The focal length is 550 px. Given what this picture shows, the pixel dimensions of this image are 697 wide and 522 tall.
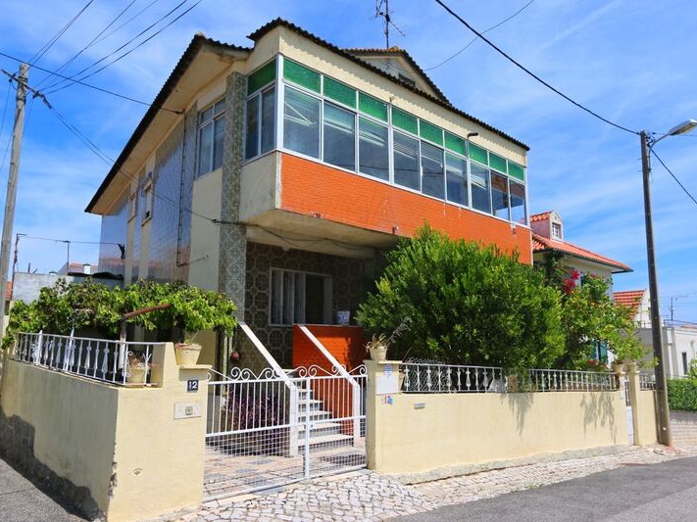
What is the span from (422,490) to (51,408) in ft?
17.2

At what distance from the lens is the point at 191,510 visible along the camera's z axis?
5811mm

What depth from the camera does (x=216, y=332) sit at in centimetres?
1029

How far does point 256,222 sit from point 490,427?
18.8ft

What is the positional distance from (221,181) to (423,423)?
20.1ft

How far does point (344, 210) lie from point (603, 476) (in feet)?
22.5

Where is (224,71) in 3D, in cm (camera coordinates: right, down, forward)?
(-260, -400, 1153)

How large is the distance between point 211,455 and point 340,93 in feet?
24.4

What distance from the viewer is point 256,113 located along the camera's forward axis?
35.7ft

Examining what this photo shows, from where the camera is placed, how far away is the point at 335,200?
10851mm

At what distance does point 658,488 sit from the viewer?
876 centimetres

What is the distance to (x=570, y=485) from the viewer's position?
8.77 meters

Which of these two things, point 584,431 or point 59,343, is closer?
point 59,343

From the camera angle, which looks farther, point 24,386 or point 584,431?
point 584,431

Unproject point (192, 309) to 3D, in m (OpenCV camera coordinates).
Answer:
(-2.56, 0.80, 9.01)

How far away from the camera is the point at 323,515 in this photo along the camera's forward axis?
20.0ft

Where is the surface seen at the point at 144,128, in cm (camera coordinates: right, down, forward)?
(-551, -358, 1481)

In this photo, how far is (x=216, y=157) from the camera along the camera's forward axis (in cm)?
1165

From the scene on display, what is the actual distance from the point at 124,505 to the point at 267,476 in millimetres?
2041

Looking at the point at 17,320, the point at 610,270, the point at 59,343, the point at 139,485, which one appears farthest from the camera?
the point at 610,270

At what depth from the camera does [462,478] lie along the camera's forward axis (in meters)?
8.75

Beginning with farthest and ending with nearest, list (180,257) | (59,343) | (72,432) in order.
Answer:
(180,257) → (59,343) → (72,432)
